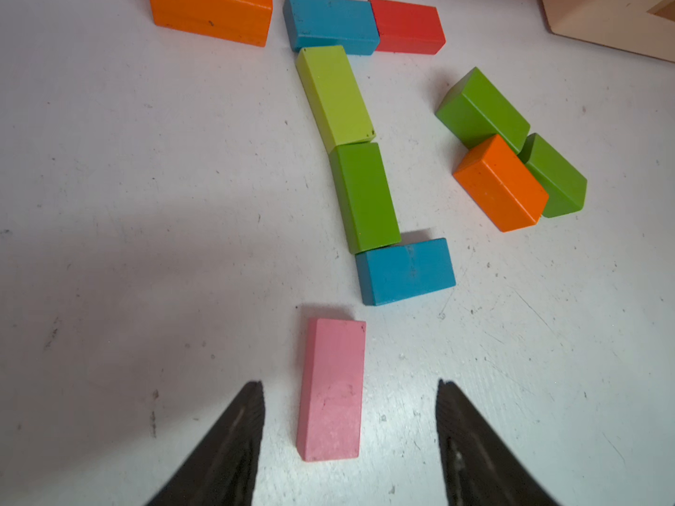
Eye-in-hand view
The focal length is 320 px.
Input: How far above or below the gripper's pointing line does the light green block at (322,63) sit in the in-hand camera? [centimetres] Use signs: + is down.
Output: -8.1
Input: find the forward offset of the dark green block at (476,112) from the fingertips along the tool axis
[centimetres]
Output: 16.6
Input: distance left right from fingers to the light green block at (322,63)? [centimetres] Use signs: + is right.
Output: -1.5
Input: Euclidean distance, fingertips → the small pink rectangular painted block at (328,434)? [centimetres]
Output: 7.2
Input: How much does the wrist need to advance for the fingertips to be even with the light green block at (322,63)? [centimetres]
Output: 15.1
Input: The dark green block at (476,112) sits on which side of the fingers, left or right?
Output: right
